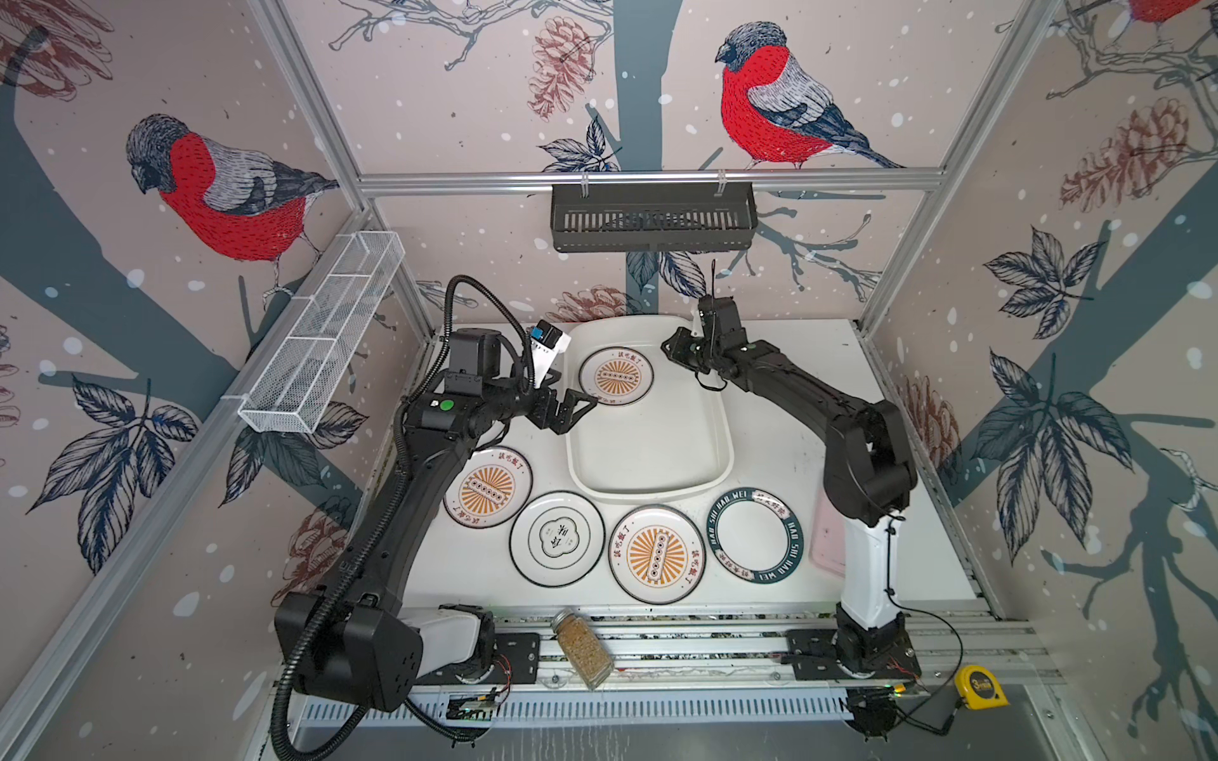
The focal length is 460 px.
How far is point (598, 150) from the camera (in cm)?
93.3
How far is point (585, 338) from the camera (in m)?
1.121
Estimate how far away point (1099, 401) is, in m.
0.639
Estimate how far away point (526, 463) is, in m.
0.969
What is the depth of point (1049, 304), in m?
0.709
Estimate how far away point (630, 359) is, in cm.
113.8
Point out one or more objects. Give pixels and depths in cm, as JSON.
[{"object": "large green rim plate", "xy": [755, 534], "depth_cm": 87.3}, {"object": "black hanging wire basket", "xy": [585, 217], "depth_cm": 95.6}, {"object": "glass jar of grains", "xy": [592, 658], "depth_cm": 70.5}, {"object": "yellow tape measure", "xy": [979, 689], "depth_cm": 69.8}, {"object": "front white black-line plate", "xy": [557, 538], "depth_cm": 87.3}, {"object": "small circuit board", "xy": [460, 709], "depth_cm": 72.0}]
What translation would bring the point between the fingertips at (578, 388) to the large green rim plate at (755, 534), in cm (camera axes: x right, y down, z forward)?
32.5, 28.2, 11.4
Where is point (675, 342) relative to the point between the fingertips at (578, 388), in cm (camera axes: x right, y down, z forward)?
17.2, -8.2, 10.8
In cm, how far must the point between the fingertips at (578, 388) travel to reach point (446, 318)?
25.0
